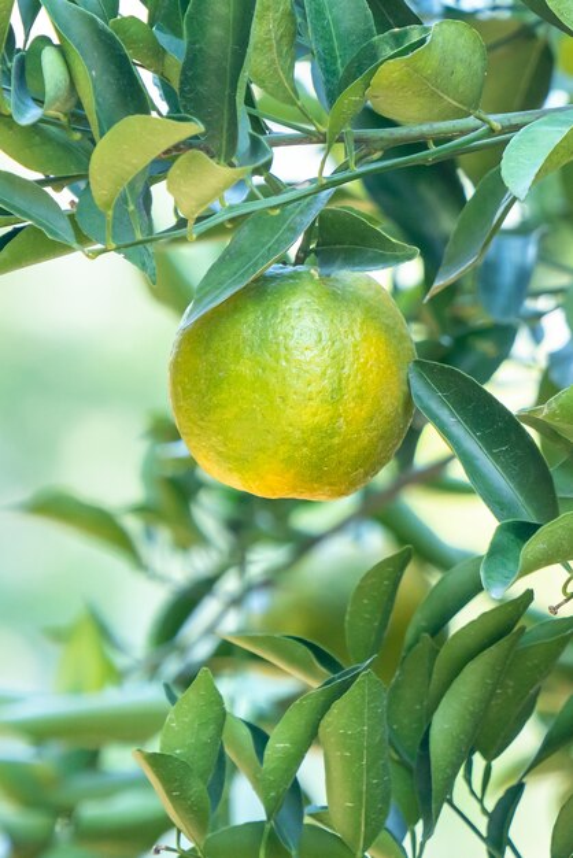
Q1. Width across the citrus fruit @ (294,385), please. I need it in cm. Round it.
A1. 7

Q2. Could you tell me how long the green leaf @ (464,716) is in the real world? I need it in cm. Round it.
A2. 6

Q3. How far apart, point to point, are the citrus fruit @ (294,385) and the green leaf @ (464,716)? I need it in cm. Round it.
A3. 10

Q4. Camera distance of the green leaf @ (464,716)? I need it in cm. Round it.
A4. 58

Q5. What's the range from the camera to the citrus fruit @ (294,385)? I need it in cm. Round it.
A5. 57

